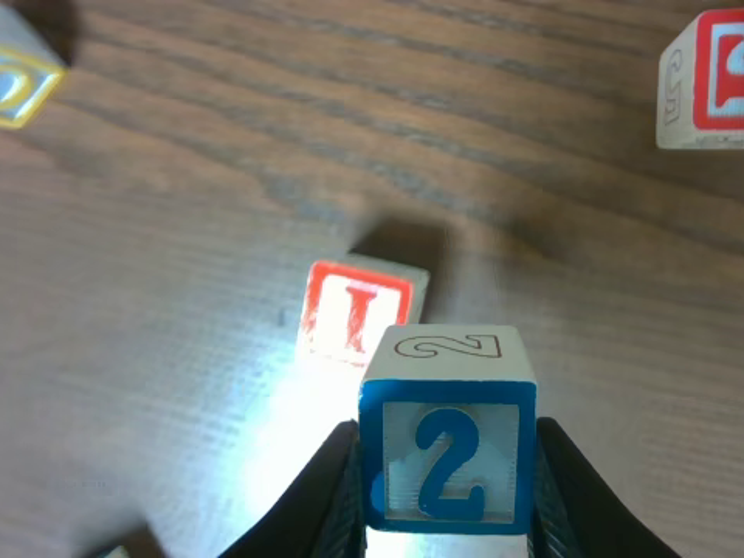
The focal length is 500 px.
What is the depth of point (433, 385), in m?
0.082
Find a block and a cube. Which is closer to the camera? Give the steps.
Block: pixel (448, 386), depth ≈ 8.2 cm
Cube: pixel (3, 67), depth ≈ 15.9 cm
Comparison: 8.2 < 15.9
Closer to the camera: block
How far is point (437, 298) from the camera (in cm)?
16.9
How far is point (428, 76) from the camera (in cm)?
16.2
